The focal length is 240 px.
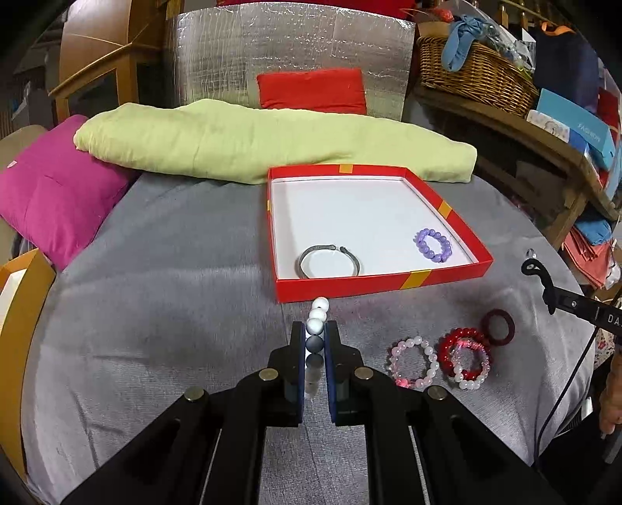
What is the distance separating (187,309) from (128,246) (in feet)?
0.54

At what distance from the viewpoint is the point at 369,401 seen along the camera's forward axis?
68 millimetres

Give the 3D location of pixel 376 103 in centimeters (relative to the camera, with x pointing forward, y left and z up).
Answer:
(82.3, -28.5, 69.9)

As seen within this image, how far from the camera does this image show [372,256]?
26.3cm

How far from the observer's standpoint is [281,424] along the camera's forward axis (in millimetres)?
68

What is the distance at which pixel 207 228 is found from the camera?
0.30 meters

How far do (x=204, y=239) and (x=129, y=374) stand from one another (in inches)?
7.43

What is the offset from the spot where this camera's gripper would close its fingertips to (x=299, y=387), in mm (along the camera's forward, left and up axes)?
(-53, 4, -8)

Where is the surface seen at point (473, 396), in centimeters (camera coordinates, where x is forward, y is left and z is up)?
(14.9, -14.3, -11.3)

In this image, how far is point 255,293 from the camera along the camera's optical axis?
0.23 meters

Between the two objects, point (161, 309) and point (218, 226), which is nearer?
point (161, 309)

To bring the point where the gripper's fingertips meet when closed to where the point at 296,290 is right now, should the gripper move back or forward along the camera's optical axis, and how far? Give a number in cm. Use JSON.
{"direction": "forward", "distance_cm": 7.7}

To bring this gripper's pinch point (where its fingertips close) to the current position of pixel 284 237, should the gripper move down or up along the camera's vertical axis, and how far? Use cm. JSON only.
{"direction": "up", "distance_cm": 6.9}

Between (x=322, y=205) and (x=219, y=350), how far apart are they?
24.2 centimetres

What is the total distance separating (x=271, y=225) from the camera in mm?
262

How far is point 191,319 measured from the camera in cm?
20.0

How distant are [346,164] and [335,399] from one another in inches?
15.79

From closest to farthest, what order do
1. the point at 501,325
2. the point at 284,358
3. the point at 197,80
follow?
the point at 284,358 → the point at 501,325 → the point at 197,80

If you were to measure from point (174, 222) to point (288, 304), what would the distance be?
0.22 metres

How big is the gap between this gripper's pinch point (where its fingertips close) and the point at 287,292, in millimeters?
81

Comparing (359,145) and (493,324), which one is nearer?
(493,324)

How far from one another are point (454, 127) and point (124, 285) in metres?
1.32

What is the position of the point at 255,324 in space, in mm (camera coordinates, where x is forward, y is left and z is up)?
(202, 48, -51)

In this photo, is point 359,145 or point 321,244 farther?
point 359,145

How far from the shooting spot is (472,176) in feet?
1.71

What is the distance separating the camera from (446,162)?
0.44 meters

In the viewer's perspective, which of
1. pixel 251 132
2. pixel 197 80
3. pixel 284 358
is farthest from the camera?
pixel 197 80
